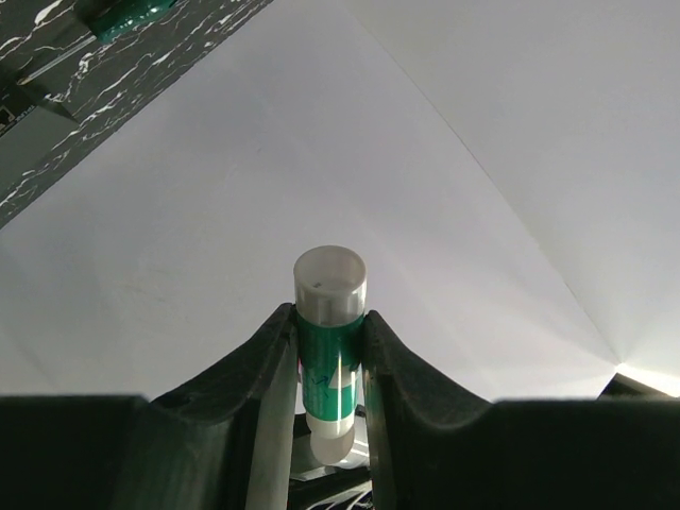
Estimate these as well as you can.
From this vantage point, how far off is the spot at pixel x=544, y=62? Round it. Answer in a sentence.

It's about 22 in away.

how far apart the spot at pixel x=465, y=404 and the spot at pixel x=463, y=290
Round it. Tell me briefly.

Somewhere around 32 in.

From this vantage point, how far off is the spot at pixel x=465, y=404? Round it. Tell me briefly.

Roughly 3 in from the viewpoint.

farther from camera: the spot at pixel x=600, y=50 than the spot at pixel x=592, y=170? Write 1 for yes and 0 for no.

0

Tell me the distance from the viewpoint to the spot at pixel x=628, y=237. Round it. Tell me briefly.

Approximately 27 in.

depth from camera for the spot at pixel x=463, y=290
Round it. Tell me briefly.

Approximately 34 in.

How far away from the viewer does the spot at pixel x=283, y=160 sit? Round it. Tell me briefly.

Somewhere near 30 in.

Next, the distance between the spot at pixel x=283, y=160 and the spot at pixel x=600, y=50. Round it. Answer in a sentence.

It's about 18 in.

